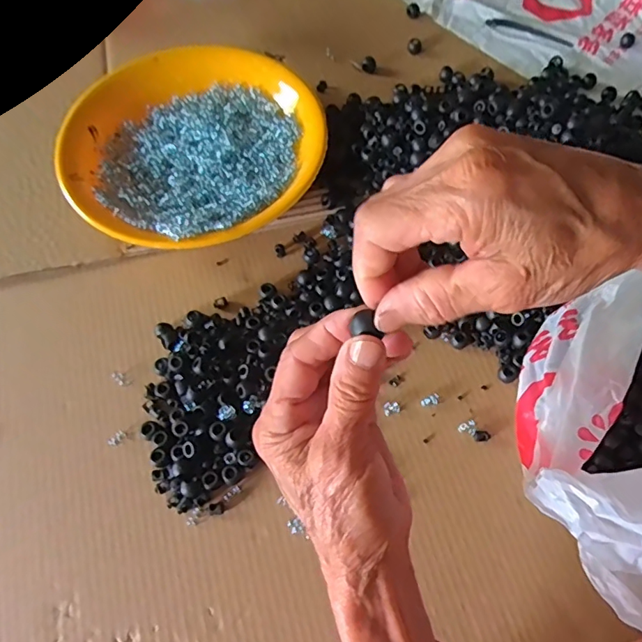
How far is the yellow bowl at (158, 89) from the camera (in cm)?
48.6
